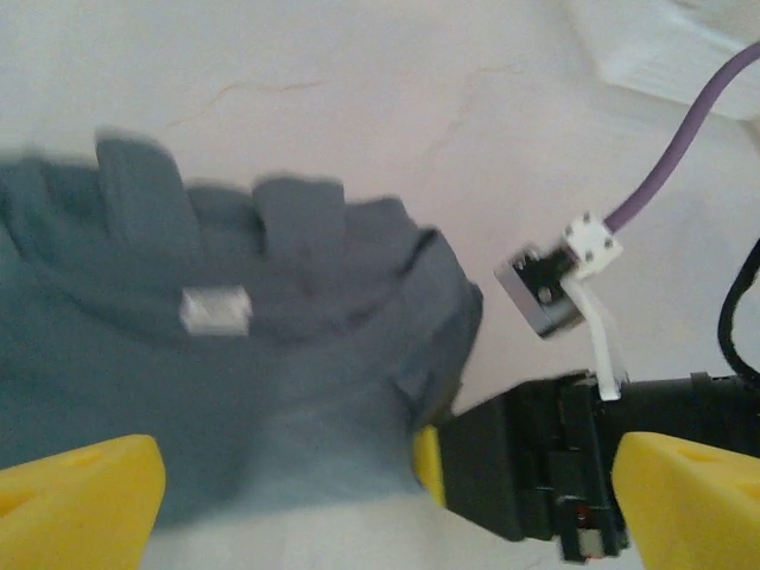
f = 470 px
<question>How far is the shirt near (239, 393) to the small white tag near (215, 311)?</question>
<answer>about 1.7 inches</answer>
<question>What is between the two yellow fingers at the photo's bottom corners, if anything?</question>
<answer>Nothing gripped; they're wide apart.</answer>
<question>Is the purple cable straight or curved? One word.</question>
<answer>Curved</answer>
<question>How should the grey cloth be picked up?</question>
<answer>Pinch a fold of the fabric gently and lift slowly so it doesn't snag on the other gripper.</answer>
